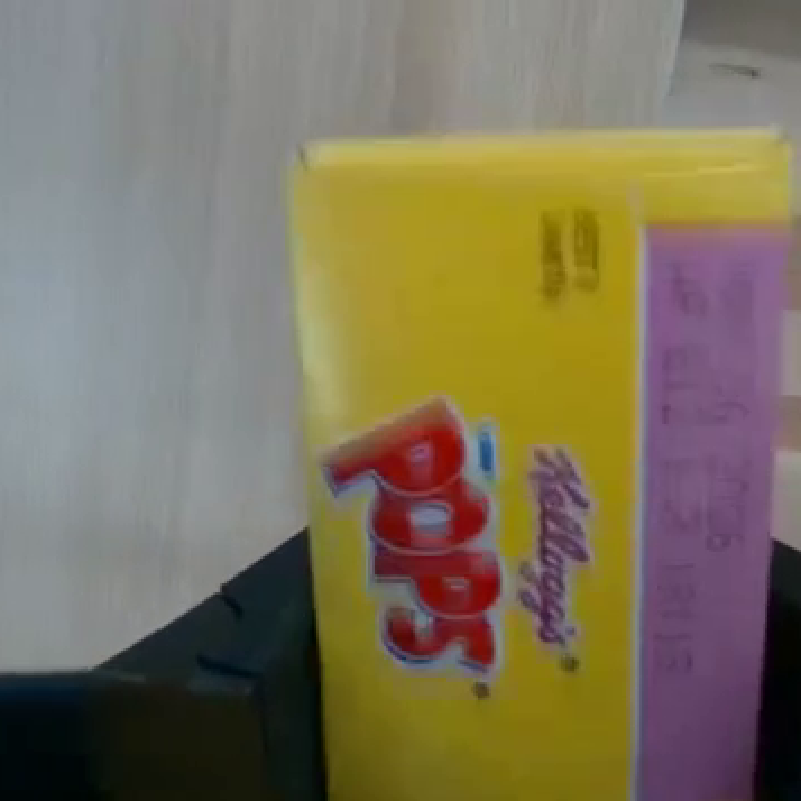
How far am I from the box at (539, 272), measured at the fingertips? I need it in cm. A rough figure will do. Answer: Approximately 6 centimeters.
